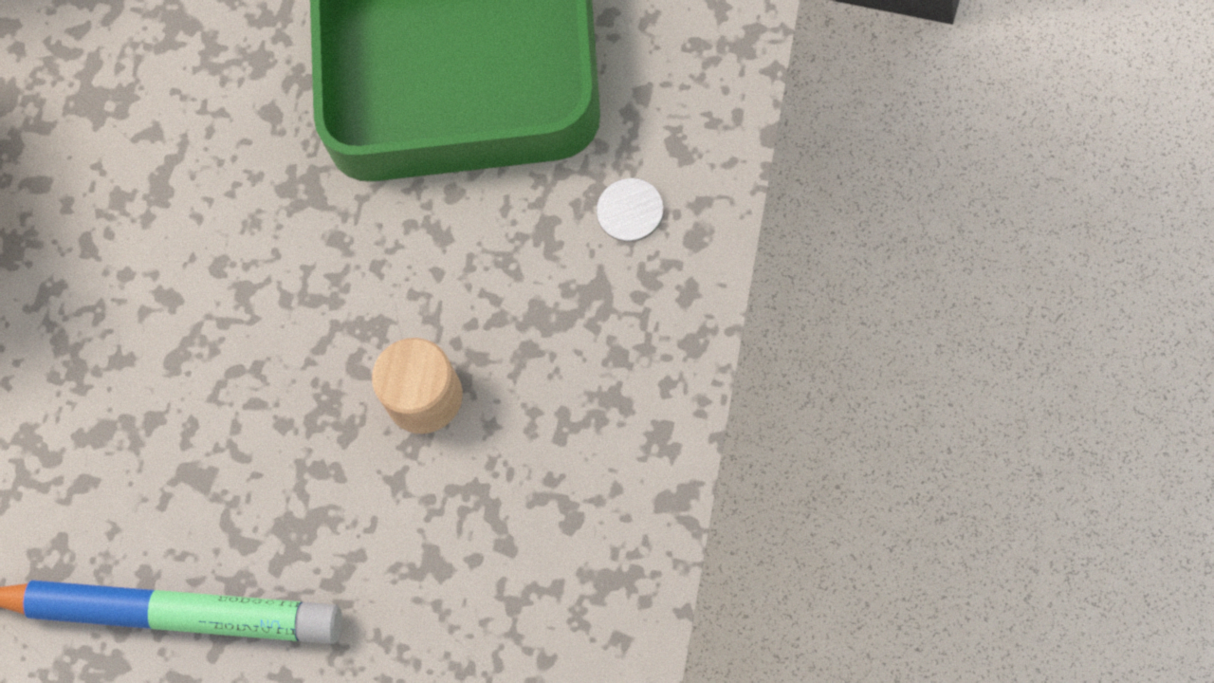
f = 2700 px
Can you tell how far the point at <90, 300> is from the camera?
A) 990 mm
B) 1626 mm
A
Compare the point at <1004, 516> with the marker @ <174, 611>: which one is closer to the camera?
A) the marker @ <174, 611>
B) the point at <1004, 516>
A
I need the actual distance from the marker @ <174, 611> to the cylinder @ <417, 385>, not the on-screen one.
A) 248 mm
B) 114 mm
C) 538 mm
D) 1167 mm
B
